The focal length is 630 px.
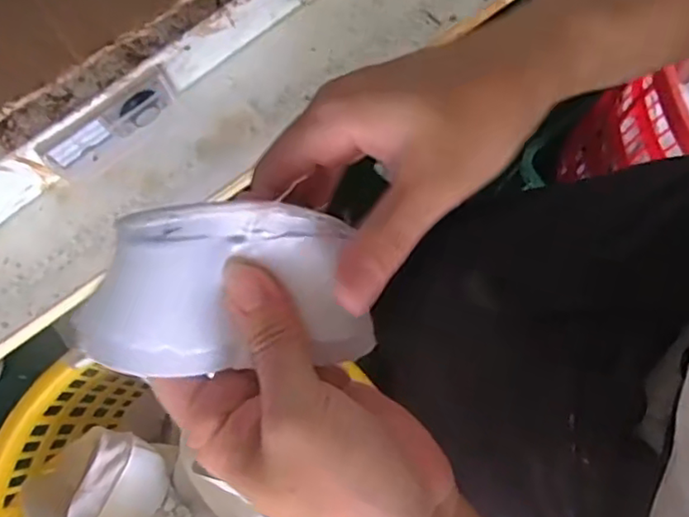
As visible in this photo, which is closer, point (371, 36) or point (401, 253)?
point (401, 253)

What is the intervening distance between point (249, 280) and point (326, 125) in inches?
2.53

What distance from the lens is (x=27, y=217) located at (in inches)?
22.66

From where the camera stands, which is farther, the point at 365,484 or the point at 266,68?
the point at 266,68

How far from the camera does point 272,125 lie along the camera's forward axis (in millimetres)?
596

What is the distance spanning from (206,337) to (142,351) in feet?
0.07

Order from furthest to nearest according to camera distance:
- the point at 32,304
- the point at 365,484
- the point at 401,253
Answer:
the point at 32,304 > the point at 401,253 > the point at 365,484

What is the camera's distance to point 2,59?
1.636 ft

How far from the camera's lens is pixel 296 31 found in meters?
0.62

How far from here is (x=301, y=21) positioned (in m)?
0.62

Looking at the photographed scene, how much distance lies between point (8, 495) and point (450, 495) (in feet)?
2.07

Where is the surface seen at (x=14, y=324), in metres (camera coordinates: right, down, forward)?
(-0.296, 0.059, 0.561)

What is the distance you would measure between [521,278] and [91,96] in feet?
1.23

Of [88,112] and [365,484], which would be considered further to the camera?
[88,112]

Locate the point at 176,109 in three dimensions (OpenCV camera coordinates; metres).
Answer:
(-0.161, -0.143, 0.598)

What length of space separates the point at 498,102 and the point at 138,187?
1.437 feet

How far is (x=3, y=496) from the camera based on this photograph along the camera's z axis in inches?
26.60

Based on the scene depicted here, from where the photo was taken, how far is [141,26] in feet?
1.69

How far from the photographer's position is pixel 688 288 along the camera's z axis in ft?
1.04

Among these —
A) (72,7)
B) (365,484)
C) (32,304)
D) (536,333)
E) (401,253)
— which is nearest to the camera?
(365,484)

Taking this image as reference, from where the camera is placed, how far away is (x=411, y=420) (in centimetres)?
24.3

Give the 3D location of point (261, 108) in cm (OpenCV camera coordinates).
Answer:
(-8.0, -14.4, 60.1)
